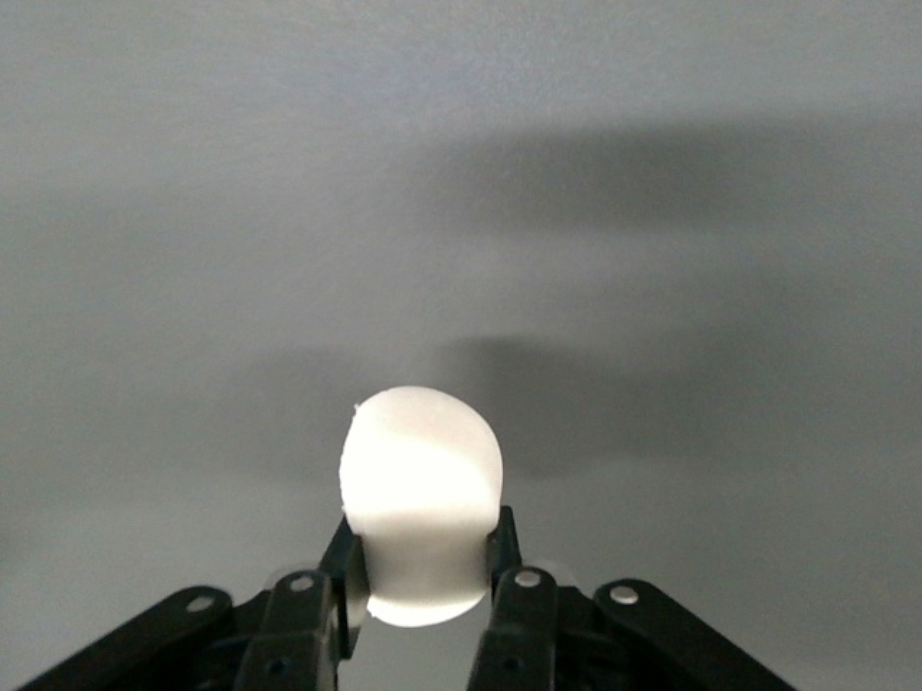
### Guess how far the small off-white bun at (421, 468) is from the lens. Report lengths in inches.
I'd say 5.4 in.

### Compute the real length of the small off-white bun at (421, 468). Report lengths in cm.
Maybe 6.4 cm.

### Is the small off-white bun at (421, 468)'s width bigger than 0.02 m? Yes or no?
yes

